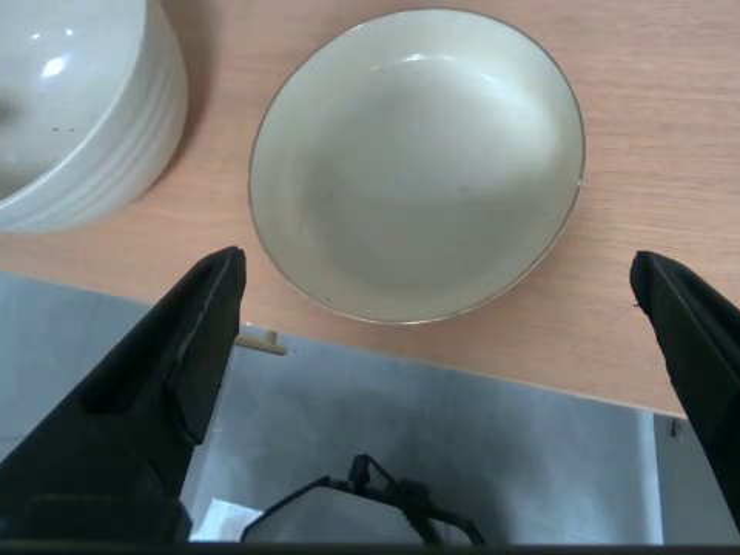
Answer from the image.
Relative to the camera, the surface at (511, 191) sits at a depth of 21.7cm.
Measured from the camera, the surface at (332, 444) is 97.8cm away.
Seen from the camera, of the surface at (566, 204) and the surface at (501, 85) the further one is the surface at (501, 85).
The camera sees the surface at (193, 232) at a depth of 25.5cm.
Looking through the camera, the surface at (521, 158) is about 22.1cm away.
